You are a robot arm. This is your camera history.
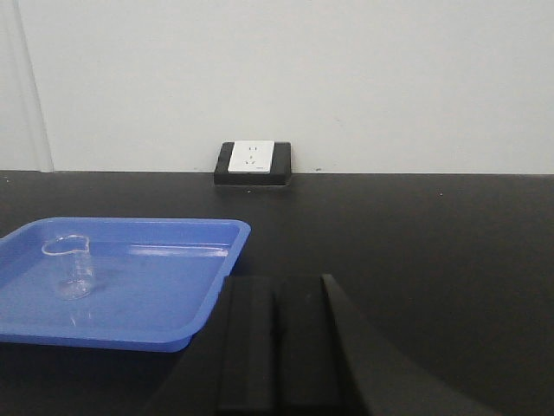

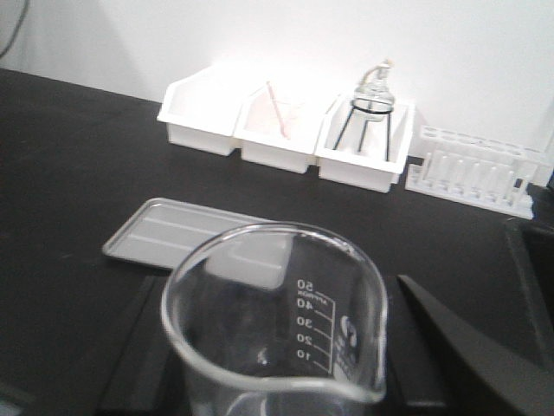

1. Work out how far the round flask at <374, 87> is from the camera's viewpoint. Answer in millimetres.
Measured from the camera, the round flask at <374, 87> is 794 millimeters away.
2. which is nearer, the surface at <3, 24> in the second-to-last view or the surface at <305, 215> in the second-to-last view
Of the surface at <3, 24> in the second-to-last view and the surface at <305, 215> in the second-to-last view, the shallower in depth is the surface at <305, 215> in the second-to-last view.
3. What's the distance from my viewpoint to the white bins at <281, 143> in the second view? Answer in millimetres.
Relative to the camera, the white bins at <281, 143> in the second view sits at a depth of 786 millimeters.
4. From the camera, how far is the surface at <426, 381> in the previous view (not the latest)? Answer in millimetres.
The camera sees the surface at <426, 381> in the previous view (not the latest) at a depth of 73 millimeters.
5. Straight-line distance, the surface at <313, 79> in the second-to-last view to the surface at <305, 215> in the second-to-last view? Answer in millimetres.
Taking depth into account, the surface at <313, 79> in the second-to-last view and the surface at <305, 215> in the second-to-last view are 314 millimeters apart.
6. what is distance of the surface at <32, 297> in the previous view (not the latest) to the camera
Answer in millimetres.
By my estimate, the surface at <32, 297> in the previous view (not the latest) is 490 millimeters from the camera.
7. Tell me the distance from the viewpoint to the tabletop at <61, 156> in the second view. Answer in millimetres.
From the lens, the tabletop at <61, 156> in the second view is about 786 millimeters away.
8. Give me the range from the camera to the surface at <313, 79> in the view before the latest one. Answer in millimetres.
From the lens, the surface at <313, 79> in the view before the latest one is about 857 millimeters away.
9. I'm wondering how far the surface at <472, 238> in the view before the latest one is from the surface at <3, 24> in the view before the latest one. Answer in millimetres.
The surface at <3, 24> in the view before the latest one and the surface at <472, 238> in the view before the latest one are 1013 millimeters apart.
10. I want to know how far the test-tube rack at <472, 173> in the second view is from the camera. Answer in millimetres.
Relative to the camera, the test-tube rack at <472, 173> in the second view sits at a depth of 794 millimeters.
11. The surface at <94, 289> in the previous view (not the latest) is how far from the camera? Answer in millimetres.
The depth of the surface at <94, 289> in the previous view (not the latest) is 503 millimeters.
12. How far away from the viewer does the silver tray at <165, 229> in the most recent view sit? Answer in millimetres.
Along the camera's viewing axis, the silver tray at <165, 229> in the most recent view is 614 millimeters out.
